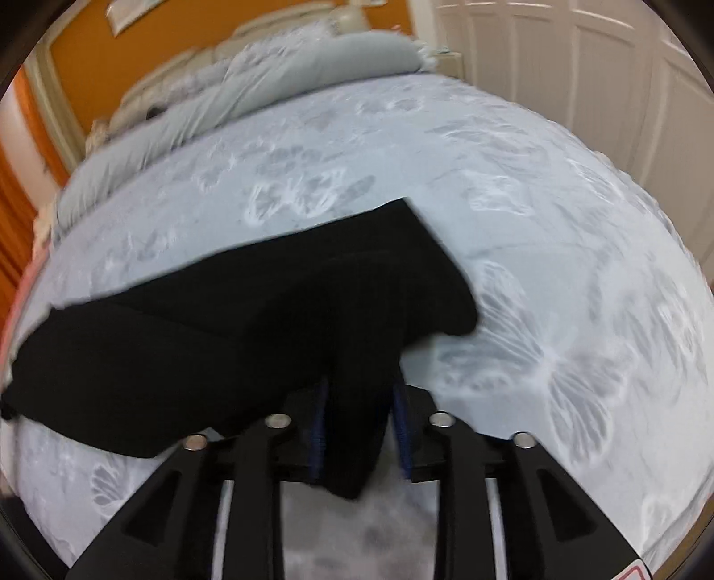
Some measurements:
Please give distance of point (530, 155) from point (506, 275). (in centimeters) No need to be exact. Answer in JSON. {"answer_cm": 20}
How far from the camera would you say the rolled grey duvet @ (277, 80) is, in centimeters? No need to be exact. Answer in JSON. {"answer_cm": 57}
